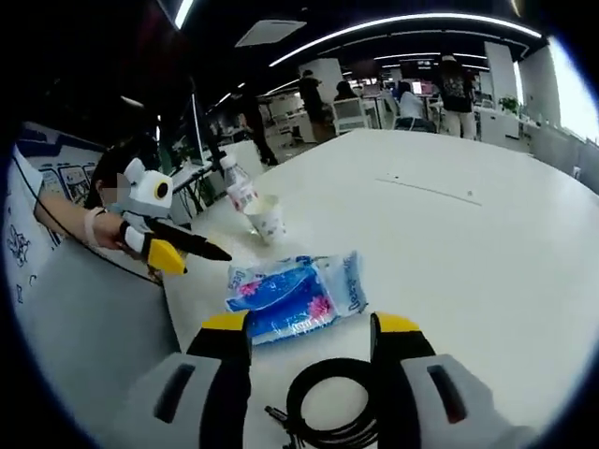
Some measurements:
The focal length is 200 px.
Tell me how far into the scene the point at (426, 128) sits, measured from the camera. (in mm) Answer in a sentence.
Relative to the camera, the point at (426, 128) sits at a depth of 2009 mm.
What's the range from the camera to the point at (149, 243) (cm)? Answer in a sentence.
Along the camera's viewing axis, the point at (149, 243) is 15.8 cm out.
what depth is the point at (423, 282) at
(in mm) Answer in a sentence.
Measured from the camera, the point at (423, 282) is 230 mm away.
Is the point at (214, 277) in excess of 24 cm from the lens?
yes
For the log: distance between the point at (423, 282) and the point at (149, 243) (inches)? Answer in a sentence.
The point at (149, 243) lies at a distance from the point at (423, 282) of about 13.2 in.
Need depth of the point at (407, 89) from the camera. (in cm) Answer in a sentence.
From the lens, the point at (407, 89) is about 217.7 cm away.
